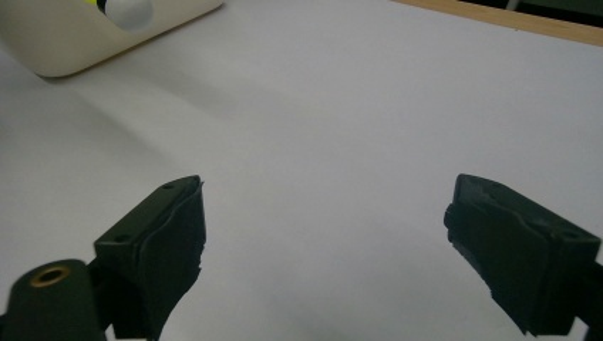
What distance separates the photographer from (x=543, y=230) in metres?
0.065

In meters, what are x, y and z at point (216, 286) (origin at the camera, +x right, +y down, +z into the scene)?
(-0.044, 0.061, 0.162)

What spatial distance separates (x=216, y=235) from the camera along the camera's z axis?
0.596 feet

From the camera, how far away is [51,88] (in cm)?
29.2

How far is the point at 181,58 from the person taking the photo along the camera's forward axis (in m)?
0.319

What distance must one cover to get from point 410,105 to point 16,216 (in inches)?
11.40

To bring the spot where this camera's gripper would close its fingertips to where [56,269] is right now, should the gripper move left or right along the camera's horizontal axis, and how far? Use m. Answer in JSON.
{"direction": "left", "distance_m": 0.058}

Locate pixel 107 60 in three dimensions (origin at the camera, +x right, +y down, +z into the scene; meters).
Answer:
(-0.204, -0.116, 0.323)

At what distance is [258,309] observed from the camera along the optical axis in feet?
0.504

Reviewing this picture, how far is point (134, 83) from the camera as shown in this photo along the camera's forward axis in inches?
11.55

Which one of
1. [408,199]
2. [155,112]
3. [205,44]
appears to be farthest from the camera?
[205,44]

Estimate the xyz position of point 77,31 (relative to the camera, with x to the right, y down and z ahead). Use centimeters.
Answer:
(-20.6, -12.8, 28.3)

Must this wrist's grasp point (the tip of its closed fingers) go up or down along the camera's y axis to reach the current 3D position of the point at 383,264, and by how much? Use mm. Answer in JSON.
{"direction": "down", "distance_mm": 45}

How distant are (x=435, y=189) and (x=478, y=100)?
0.111 meters

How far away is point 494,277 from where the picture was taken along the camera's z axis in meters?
0.078

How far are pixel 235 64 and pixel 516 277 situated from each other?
0.961 feet

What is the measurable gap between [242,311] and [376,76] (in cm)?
22.8

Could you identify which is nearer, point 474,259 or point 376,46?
point 474,259

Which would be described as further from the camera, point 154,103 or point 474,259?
point 154,103

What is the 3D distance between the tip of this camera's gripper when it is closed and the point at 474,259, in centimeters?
5.1

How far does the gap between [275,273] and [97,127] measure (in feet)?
0.651

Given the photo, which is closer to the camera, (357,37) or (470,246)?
(470,246)

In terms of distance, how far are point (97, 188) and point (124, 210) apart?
3.2 centimetres

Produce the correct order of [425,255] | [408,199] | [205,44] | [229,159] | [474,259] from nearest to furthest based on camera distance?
[474,259]
[425,255]
[408,199]
[229,159]
[205,44]

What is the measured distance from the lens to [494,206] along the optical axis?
0.077 meters

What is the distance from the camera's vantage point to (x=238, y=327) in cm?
14.8

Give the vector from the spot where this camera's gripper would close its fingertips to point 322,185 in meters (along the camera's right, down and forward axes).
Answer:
(0.005, 0.003, 0.091)
